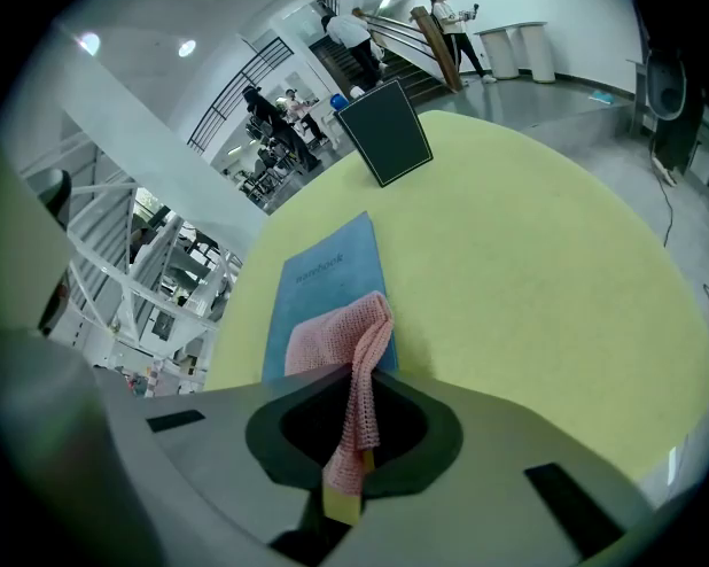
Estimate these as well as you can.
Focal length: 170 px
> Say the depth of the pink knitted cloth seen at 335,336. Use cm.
About 11.9 cm
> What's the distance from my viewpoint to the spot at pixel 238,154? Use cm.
About 425.0 cm
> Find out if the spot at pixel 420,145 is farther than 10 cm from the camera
Yep
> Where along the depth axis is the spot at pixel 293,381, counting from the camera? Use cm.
About 7.6 cm
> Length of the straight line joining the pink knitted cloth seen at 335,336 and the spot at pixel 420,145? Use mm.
About 242 mm
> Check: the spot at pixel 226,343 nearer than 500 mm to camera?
Yep
